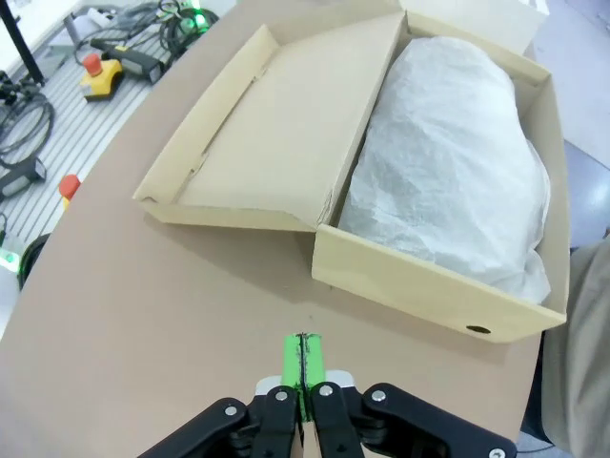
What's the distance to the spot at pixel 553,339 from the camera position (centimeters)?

The spot at pixel 553,339 sits about 41 cm away.

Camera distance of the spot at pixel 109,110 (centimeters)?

The spot at pixel 109,110 sits about 62 cm away.

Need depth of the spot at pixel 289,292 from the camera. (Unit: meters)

0.34 m or so.

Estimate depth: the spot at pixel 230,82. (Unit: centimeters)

Depth: 43 cm.

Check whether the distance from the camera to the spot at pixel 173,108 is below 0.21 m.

No.

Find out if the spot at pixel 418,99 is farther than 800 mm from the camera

No.

